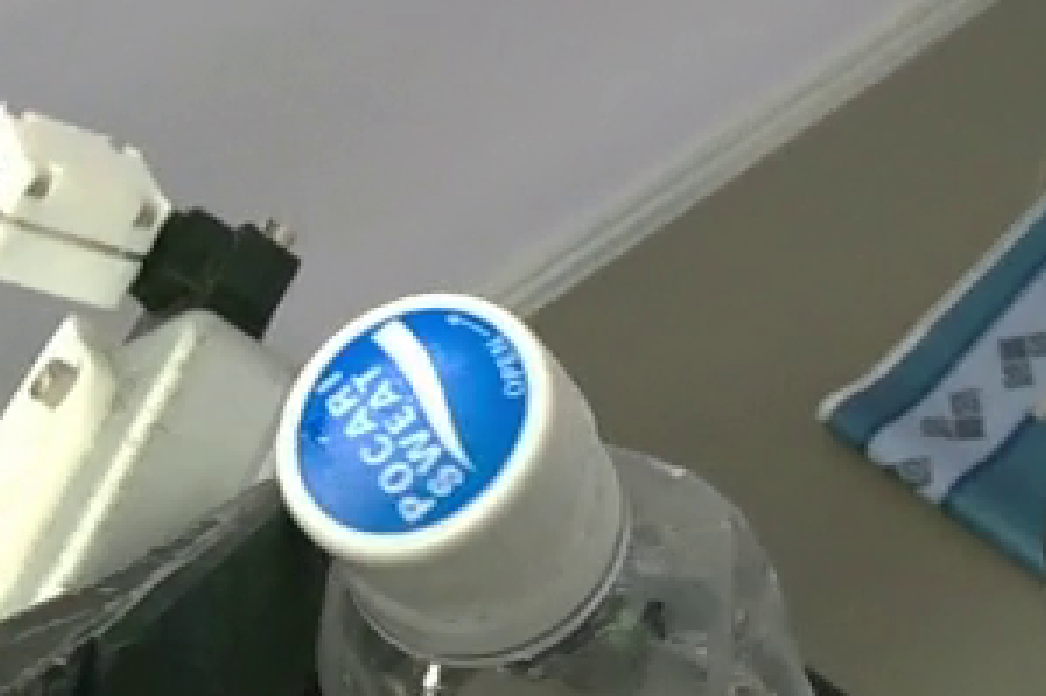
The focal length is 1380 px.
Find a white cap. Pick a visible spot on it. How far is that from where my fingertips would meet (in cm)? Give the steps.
Where the fingertips would meet: at (685, 505), depth ≈ 14.9 cm
White cap: at (446, 463), depth ≈ 12.7 cm
Forward = object depth - fingertip depth = 12.7 - 14.9 = -2.2 cm
Right of the fingertips ≈ -2.2 cm
Down from the fingertips ≈ -0.7 cm
Distance = √(forward² + right² + down²) = √((-2.2)² + (-2.2)² + (-0.7)²) = 3.2 cm
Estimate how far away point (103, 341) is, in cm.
16.2
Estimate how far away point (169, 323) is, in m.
0.156
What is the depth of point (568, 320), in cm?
77.4
